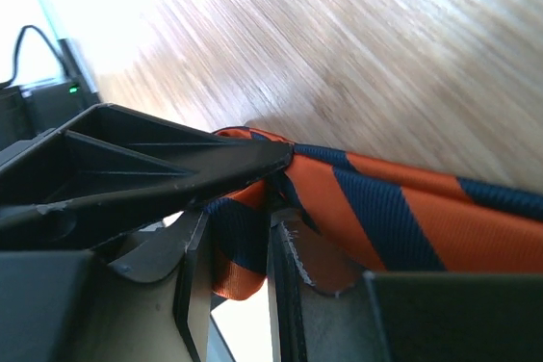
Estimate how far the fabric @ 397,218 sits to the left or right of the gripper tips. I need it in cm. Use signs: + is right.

+4.1

